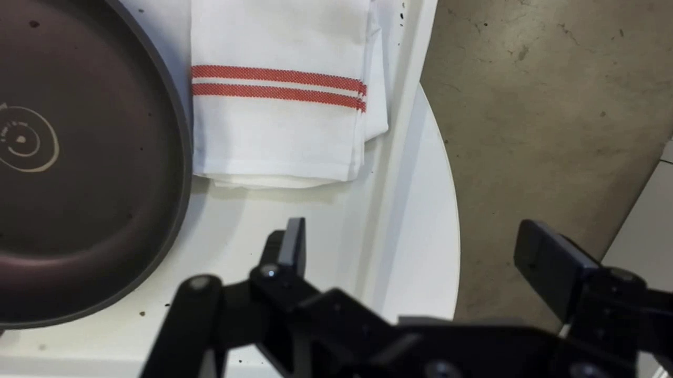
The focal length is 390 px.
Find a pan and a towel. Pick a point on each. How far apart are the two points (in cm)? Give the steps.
Pan: at (97, 143), depth ≈ 33.7 cm
Towel: at (288, 54), depth ≈ 31.7 cm
Difference in the image plane ≈ 18.4 cm
Depth difference = 33.7 - 31.7 = 2.0 cm
Distance = √(difference in the image plane² + depth difference²) = √(18.4² + 2.0²) = 18.5 cm
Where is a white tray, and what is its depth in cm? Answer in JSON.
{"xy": [92, 347], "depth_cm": 41.2}
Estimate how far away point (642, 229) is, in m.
1.147
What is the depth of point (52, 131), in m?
0.330
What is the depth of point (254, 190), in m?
0.371
